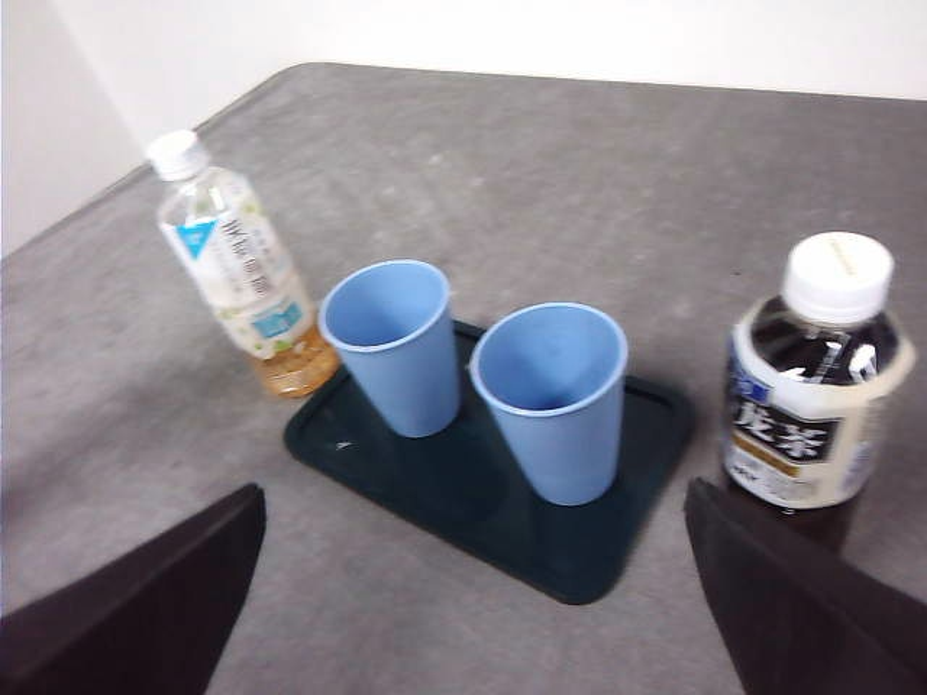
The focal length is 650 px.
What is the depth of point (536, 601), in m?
0.368
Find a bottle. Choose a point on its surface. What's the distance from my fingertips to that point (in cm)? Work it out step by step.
Where the fingertips would meet: pixel (480, 502), depth ≈ 12.3 cm
Bottle: pixel (213, 223), depth ≈ 40.4 cm
Forward = object depth − fingertip depth = 40.4 − 12.3 = 28.1 cm
Right of the fingertips ≈ -16.2 cm
Down from the fingertips ≈ -10.5 cm
Distance = √(forward² + right² + down²) = √(28.1² + (-16.2)² + (-10.5)²) = 34.1 cm
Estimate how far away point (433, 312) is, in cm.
42.5
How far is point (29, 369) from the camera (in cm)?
61.1
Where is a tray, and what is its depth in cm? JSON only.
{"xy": [455, 481], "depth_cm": 42.8}
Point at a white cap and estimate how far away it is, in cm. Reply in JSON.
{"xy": [837, 271], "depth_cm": 21.5}
